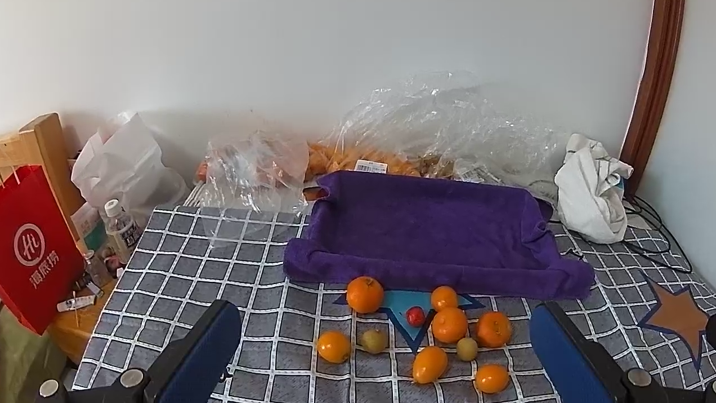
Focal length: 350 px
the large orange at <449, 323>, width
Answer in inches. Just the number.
1.5
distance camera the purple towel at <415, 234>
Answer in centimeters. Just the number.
50.3
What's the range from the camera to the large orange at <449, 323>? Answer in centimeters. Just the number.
34.5
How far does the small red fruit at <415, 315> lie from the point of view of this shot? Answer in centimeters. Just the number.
36.7
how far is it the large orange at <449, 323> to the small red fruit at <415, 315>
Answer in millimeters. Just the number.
41
